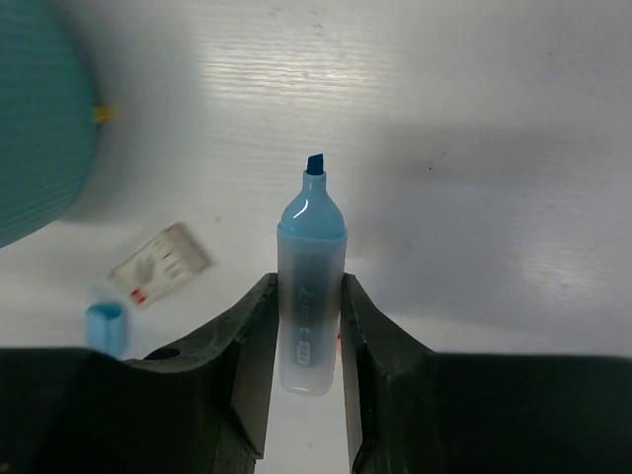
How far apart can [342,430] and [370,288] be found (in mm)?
116

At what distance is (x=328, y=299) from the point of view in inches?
5.61

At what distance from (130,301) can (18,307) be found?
100mm

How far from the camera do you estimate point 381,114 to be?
0.600 feet

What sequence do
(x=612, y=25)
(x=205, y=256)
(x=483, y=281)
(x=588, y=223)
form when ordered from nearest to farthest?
(x=612, y=25), (x=588, y=223), (x=483, y=281), (x=205, y=256)

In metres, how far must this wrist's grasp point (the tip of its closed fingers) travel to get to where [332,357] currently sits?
0.034

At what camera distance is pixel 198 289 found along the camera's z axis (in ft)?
0.800

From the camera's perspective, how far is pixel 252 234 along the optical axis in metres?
0.221

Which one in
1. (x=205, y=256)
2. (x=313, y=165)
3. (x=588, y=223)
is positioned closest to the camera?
(x=313, y=165)

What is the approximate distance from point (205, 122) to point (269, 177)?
0.043 metres

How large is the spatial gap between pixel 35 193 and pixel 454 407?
200 millimetres

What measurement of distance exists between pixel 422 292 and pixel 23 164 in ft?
0.643

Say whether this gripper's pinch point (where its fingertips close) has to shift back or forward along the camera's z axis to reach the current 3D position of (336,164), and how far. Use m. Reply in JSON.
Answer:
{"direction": "forward", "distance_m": 0.047}

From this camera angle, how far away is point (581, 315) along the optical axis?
0.201 m

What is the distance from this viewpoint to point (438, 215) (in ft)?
0.643

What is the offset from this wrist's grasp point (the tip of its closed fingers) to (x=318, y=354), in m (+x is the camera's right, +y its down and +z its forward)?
(0.003, 0.028, 0.003)

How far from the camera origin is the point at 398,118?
182 mm

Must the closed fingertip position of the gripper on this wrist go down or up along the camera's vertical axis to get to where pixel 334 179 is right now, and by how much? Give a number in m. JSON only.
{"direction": "up", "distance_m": 0.047}

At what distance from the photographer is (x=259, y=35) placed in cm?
18.0

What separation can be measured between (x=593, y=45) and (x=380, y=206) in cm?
11.2

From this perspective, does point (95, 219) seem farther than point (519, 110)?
Yes

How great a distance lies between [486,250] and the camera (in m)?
0.198

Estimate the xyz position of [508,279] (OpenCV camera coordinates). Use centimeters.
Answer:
(9.6, 2.4, 20.2)

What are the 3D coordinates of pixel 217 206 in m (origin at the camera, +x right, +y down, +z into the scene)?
(-0.060, -0.015, 0.219)

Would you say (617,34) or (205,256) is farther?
(205,256)

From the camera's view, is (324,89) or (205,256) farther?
(205,256)

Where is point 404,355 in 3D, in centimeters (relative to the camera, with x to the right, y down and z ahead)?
(1.5, 2.3, 7.4)
